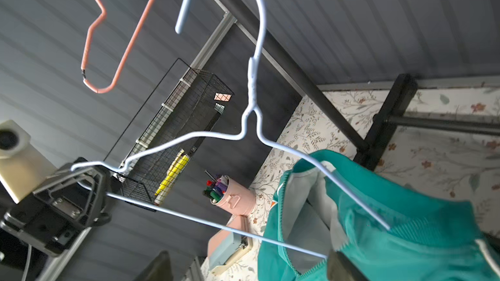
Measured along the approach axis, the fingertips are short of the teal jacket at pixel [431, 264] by 6.1 cm.
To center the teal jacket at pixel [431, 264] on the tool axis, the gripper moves 15.3 cm to the right and 8.6 cm down.
